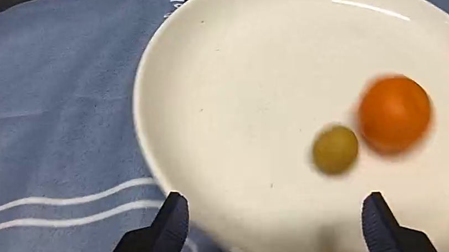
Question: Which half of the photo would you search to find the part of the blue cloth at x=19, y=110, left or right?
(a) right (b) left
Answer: (b)

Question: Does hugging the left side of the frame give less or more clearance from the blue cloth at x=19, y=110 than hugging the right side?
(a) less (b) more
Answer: (a)

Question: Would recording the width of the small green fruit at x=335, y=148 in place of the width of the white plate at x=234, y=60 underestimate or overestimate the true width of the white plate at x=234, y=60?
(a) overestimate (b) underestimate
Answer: (b)

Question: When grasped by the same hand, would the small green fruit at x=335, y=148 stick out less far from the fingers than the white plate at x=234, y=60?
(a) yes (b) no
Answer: (a)

